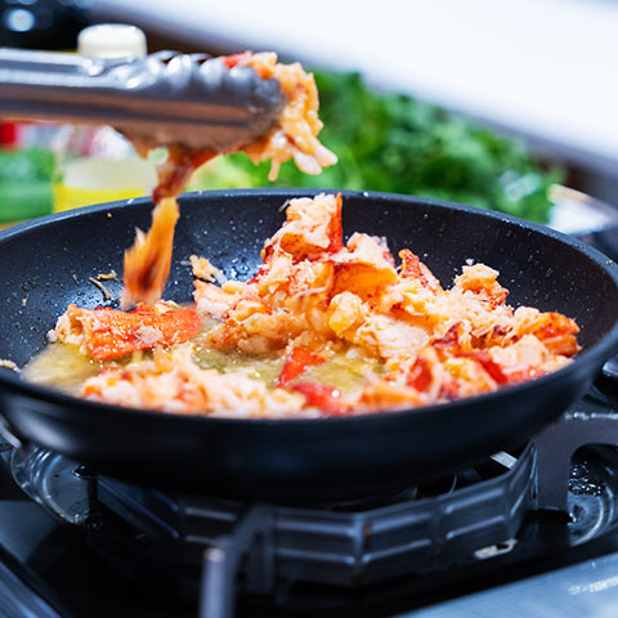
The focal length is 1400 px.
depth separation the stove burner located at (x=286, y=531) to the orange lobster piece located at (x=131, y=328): 107 mm
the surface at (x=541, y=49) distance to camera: 1124 mm
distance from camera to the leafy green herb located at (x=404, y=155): 918 mm
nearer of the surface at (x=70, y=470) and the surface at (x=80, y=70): the surface at (x=80, y=70)
